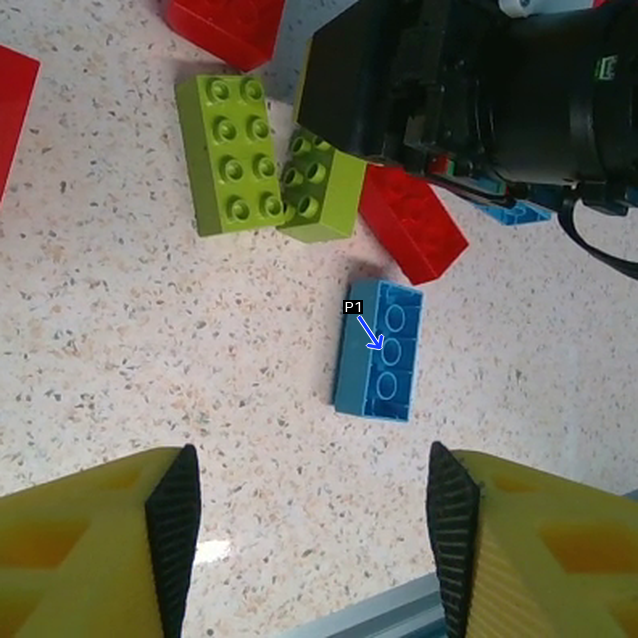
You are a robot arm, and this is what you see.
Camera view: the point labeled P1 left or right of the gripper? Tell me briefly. Right!
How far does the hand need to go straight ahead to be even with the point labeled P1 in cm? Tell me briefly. The point labeled P1 is 17.7 cm ahead.
